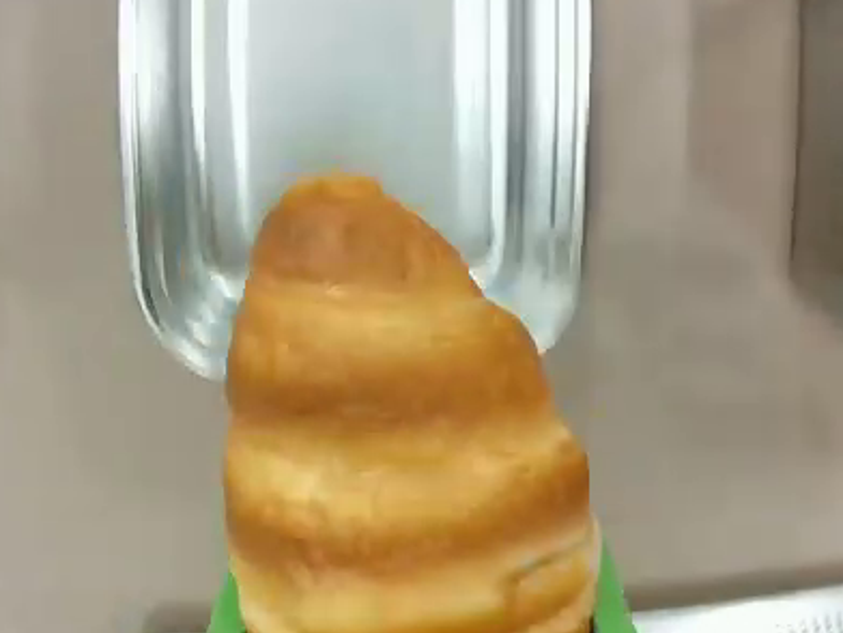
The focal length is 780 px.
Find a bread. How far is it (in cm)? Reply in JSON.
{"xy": [413, 532], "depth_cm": 9.8}
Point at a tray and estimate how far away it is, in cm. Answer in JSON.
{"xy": [362, 3], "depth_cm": 24.1}
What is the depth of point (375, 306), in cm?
10.1
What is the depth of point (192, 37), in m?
0.233
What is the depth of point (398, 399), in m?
0.100
